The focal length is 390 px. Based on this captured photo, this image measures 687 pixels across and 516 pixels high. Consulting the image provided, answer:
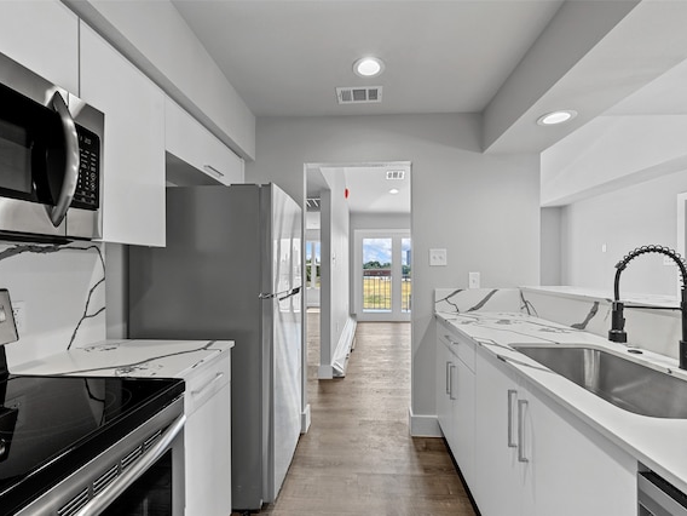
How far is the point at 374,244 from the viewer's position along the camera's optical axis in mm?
8690

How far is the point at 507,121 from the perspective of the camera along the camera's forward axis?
2366 millimetres

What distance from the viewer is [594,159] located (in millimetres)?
4994

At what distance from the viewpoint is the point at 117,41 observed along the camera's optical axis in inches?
54.5

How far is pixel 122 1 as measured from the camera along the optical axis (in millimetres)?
1332

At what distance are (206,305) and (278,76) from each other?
141cm

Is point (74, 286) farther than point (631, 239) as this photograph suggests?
No

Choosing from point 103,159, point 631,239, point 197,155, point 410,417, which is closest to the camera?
point 103,159

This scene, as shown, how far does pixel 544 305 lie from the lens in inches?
101

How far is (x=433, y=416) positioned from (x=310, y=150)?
219 cm

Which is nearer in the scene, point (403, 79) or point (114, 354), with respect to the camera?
point (114, 354)

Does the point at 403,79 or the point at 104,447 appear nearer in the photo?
the point at 104,447

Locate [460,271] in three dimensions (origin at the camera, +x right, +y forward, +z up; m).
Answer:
(0.87, 2.92, -0.10)

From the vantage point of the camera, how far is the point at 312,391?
3.85 m

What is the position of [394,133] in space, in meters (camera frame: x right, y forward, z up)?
(0.39, 2.94, 0.93)

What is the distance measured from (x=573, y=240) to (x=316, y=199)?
15.0 ft

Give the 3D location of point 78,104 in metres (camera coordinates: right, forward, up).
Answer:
(-0.77, 1.13, 0.44)

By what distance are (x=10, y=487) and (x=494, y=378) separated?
156 centimetres

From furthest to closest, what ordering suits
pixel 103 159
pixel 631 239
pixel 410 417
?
pixel 631 239 > pixel 410 417 > pixel 103 159

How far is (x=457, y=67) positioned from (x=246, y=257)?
1.60 meters

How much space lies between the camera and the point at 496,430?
160 cm

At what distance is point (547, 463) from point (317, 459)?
5.54 feet

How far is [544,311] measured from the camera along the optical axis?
2.56 m
